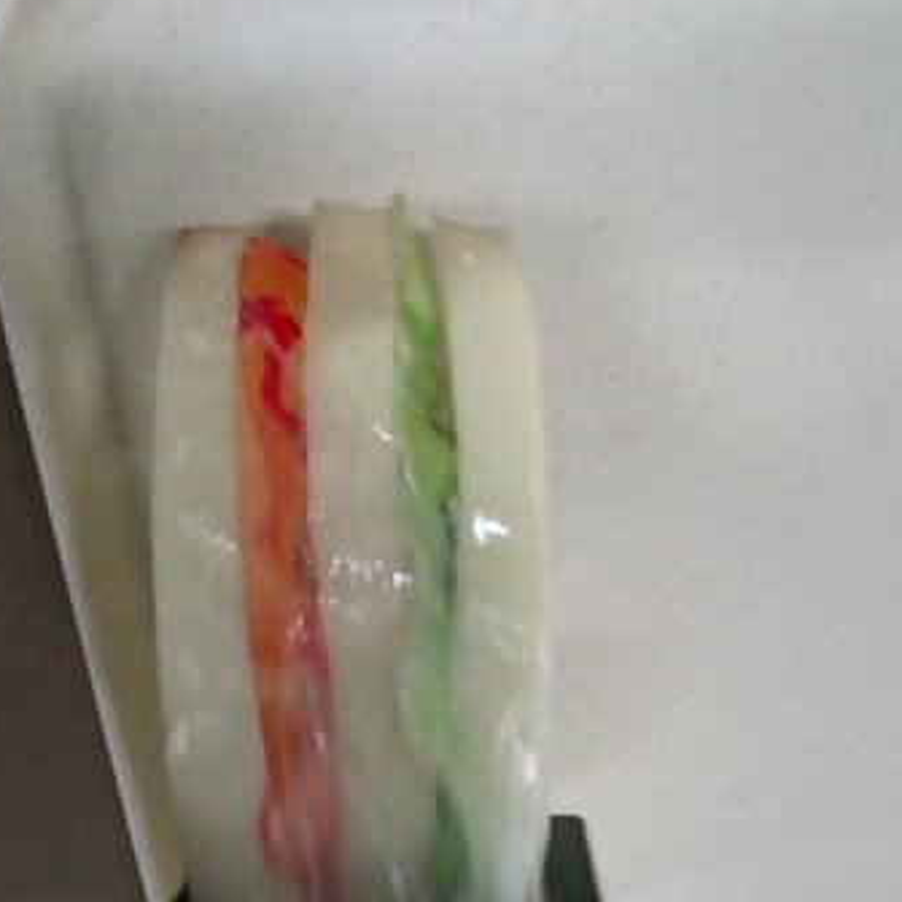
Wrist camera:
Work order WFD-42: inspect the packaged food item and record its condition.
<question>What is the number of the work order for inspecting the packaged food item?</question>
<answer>The work order number is WFD-42.</answer>
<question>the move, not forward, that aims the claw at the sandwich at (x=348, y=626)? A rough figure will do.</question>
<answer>3mm to the left and 50mm up</answer>
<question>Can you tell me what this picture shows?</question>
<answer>It shows a close-up of a sandwich-like item with pale layers and orange-red and green fillings, apparently in clear wrapping, against a whitish speckled surface.</answer>
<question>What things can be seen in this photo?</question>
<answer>A layered sandwich-like item in shiny clear wrap, a whitish speckled surface with a raised edge, and dark parts at the bottom edge.</answer>
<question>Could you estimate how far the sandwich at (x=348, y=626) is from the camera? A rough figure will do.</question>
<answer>112mm</answer>
